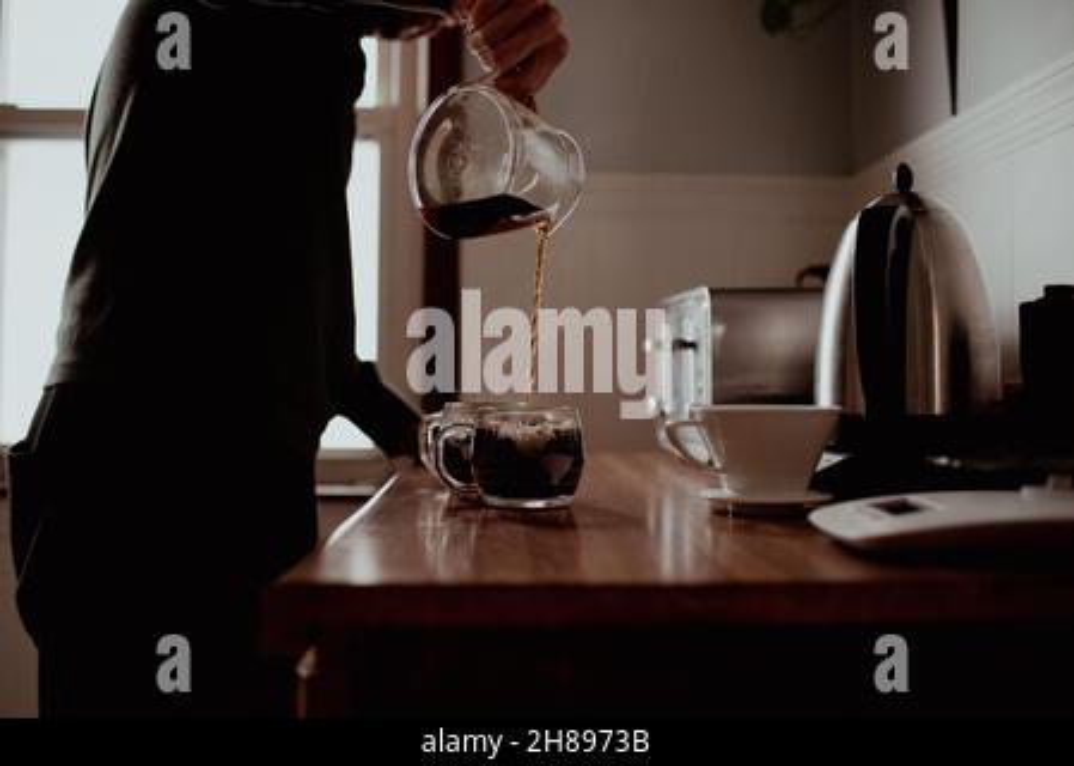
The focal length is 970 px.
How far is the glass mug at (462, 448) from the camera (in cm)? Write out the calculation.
Edges: (514, 399), (463, 498)
Real size ~ 11.9 cm
Apparent size = sqrt((514 - 463)**2 + (498 - 399)**2) = 111 px
Distance from the camera = focal length * real size / apparent size = 970 * 11.9 / 111 = 104.0 cm
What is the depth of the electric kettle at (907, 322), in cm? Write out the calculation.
Edges: (904, 163), (904, 447)
Real size ~ 31.0 cm
Apparent size = 447 - 163 = 284 px
Distance from the camera = focal length * real size / apparent size = 970 * 31.0 / 284 = 105.9 cm
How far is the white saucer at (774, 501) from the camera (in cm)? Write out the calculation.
Edges: (701, 497), (830, 501)
Real size ~ 11.6 cm
Apparent size = sqrt((830 - 701)**2 + (501 - 497)**2) = 129 px
Distance from the camera = focal length * real size / apparent size = 970 * 11.6 / 129 = 87.2 cm
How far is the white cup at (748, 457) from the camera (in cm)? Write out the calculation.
Edges: (658, 432), (834, 432)
Real size ~ 16.0 cm
Apparent size = 834 - 658 = 176 px
Distance from the camera = focal length * real size / apparent size = 970 * 16.0 / 176 = 88.2 cm
